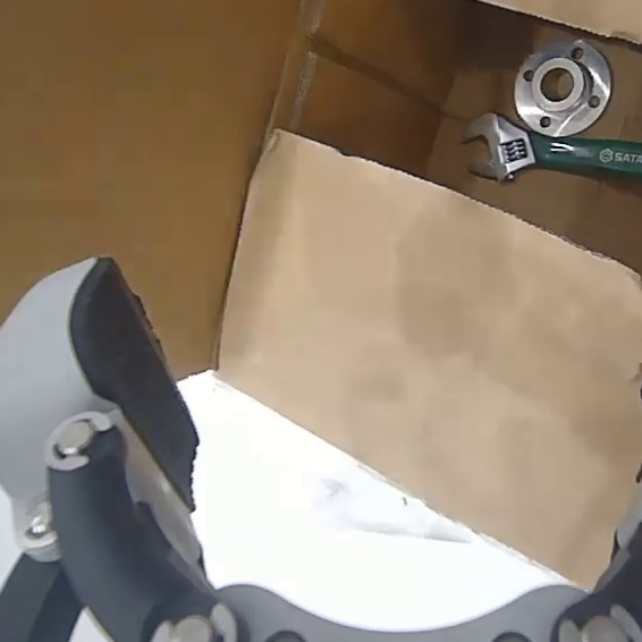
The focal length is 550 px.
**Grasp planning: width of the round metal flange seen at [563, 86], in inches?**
That'd be about 2.2 inches.

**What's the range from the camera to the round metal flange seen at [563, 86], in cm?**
Approximately 32.4 centimeters.

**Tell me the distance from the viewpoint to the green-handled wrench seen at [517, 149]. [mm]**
The camera is 349 millimeters from the green-handled wrench seen at [517, 149].

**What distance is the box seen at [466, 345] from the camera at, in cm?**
20.8 centimeters from the camera.

